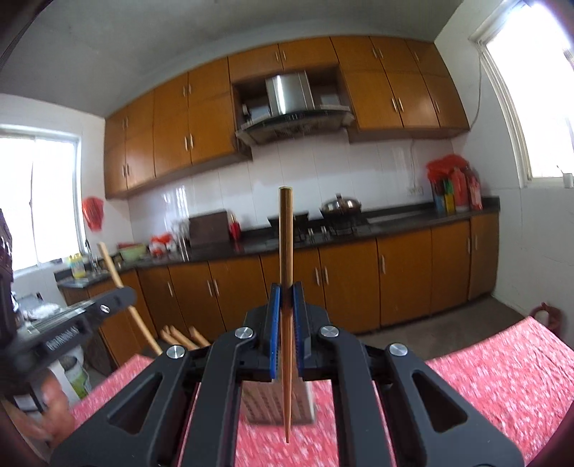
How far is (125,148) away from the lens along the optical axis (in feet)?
5.35

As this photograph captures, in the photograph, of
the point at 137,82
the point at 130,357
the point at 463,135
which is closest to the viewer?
the point at 130,357

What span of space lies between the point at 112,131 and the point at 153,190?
0.88 meters

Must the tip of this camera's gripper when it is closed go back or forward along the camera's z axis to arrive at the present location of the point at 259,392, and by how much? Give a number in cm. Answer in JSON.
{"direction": "forward", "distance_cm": 14.2}

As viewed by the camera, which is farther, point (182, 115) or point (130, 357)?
point (182, 115)

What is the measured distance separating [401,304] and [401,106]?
1.46 m

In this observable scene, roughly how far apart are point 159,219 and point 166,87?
4.433 ft

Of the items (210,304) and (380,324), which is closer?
(380,324)

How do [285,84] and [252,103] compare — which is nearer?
[285,84]

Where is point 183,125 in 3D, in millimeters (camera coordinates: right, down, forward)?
(-852, -892, 1534)

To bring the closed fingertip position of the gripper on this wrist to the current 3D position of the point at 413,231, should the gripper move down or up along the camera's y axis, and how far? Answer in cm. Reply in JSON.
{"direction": "up", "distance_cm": 4.8}

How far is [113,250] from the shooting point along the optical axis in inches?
70.93

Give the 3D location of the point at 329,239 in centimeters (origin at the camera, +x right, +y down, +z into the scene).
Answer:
(25.9, 3.5, 134.2)

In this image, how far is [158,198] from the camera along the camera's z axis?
204.3cm

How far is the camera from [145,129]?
1.58m

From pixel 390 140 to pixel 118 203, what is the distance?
2.86 meters

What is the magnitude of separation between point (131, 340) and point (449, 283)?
2.45 meters

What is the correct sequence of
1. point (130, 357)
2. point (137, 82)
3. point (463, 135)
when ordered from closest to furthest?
point (130, 357) < point (463, 135) < point (137, 82)

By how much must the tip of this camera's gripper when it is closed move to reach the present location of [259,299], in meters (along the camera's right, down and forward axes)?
(-0.184, 0.401, 1.298)

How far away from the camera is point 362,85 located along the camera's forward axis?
133.7cm

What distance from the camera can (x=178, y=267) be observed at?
57.92 inches

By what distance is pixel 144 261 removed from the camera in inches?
64.39

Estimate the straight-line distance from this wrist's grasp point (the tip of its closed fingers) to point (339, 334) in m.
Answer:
0.06

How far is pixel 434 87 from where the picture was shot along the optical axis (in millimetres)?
1241

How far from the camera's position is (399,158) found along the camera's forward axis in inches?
67.12

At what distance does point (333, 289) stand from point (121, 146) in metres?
2.33

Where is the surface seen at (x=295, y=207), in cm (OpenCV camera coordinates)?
(7.4, -22.2, 187.2)
